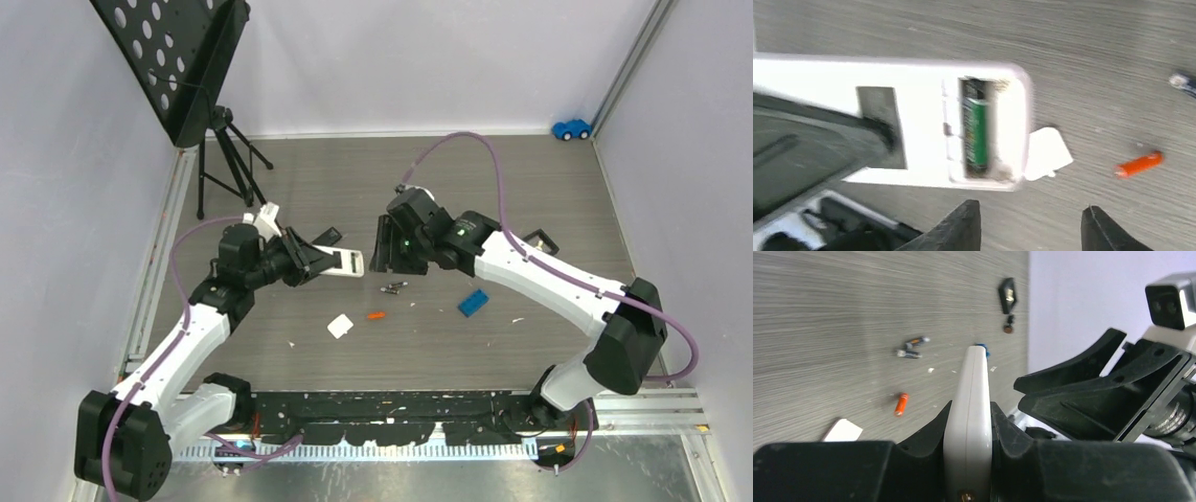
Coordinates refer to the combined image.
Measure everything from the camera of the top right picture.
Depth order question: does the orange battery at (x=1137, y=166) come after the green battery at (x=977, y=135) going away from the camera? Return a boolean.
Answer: true
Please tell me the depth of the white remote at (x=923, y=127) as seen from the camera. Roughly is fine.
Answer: 17 cm
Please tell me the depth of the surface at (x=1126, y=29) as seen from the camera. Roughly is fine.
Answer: 29 cm
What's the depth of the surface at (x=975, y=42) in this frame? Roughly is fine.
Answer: 37 cm
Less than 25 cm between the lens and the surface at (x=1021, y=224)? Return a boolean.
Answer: false
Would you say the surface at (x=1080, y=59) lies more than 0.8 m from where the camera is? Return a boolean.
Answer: false
